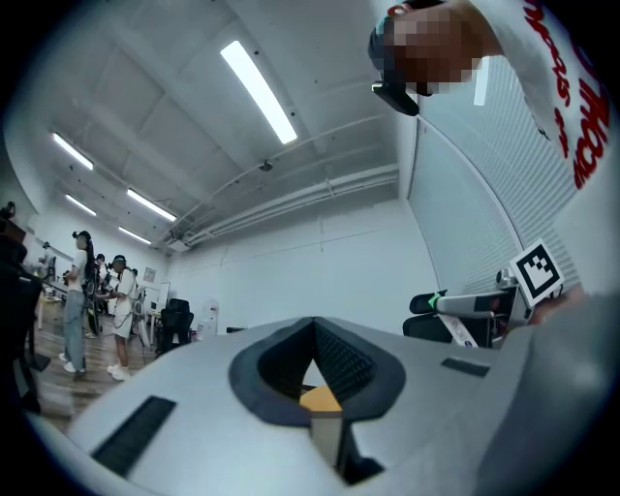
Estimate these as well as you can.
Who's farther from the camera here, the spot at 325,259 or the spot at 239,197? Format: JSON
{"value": "spot at 239,197"}
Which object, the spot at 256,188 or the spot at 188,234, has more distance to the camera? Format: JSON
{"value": "spot at 188,234"}
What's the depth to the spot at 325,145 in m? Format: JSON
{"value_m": 2.03}
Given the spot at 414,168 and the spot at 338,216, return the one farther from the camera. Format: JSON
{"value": "spot at 338,216"}
